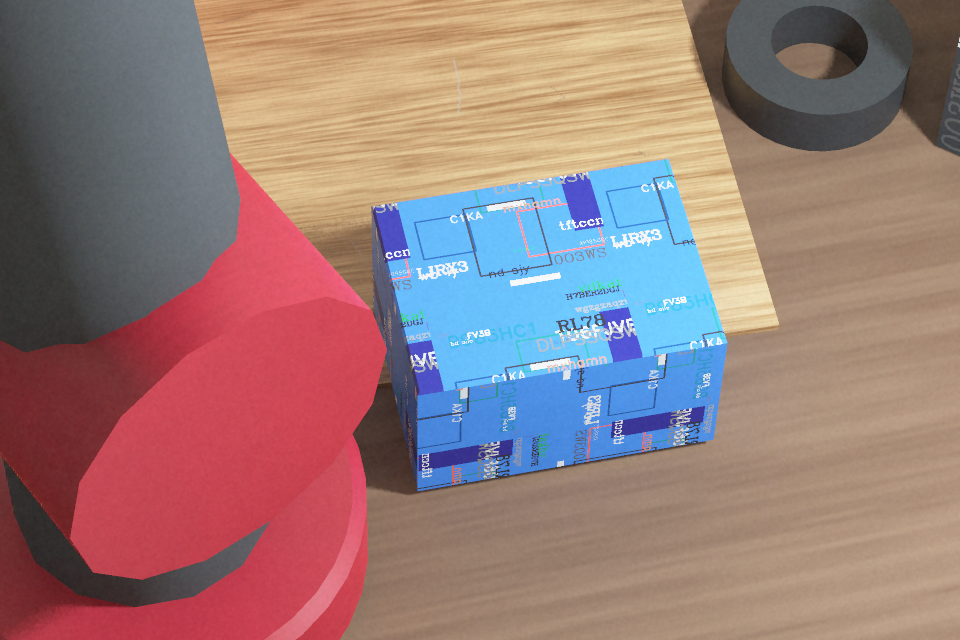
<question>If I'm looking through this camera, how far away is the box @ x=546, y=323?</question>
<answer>Looks like 885 mm.</answer>
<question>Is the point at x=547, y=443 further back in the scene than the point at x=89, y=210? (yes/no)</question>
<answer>yes</answer>
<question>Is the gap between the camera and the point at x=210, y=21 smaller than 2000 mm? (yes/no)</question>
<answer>yes</answer>
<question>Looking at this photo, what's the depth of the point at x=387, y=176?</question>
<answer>983 mm from the camera.</answer>
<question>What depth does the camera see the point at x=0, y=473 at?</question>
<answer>Its depth is about 874 mm.</answer>
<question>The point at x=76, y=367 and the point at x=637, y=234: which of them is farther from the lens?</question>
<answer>The farther one is the point at x=637, y=234.</answer>
